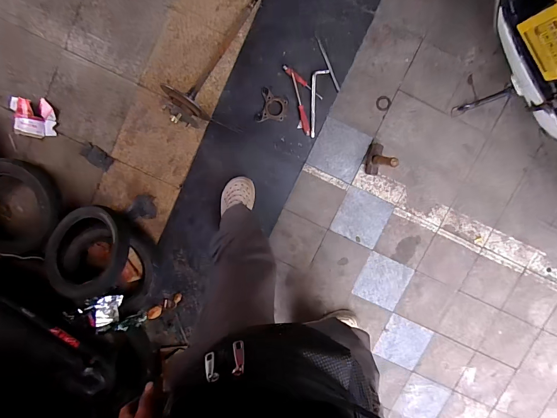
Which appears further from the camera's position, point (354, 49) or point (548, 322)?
point (548, 322)

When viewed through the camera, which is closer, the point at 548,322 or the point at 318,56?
the point at 318,56

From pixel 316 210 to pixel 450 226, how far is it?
54.3 cm

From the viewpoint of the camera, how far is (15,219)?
1.354 meters

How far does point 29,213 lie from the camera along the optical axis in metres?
1.379

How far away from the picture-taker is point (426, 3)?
47.69 inches

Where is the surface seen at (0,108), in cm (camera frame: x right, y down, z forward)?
(-108.2, -38.9, 130.1)

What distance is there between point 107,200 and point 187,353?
1.045 m

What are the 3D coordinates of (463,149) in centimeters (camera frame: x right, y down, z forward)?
(72.0, -23.0, 126.8)

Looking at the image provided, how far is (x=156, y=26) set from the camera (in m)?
1.231

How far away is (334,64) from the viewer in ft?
3.998

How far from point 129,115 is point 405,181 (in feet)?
3.641

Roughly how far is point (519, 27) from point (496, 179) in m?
0.563

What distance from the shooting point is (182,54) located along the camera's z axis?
1.247 m

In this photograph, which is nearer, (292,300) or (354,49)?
(354,49)

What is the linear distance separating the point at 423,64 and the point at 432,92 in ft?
0.367

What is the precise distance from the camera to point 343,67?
1.219 m

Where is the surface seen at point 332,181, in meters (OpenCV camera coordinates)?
(0.216, -0.109, 1.299)

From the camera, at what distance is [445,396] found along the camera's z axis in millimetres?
1406

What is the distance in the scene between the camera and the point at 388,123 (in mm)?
1247

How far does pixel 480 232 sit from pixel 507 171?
0.844 ft
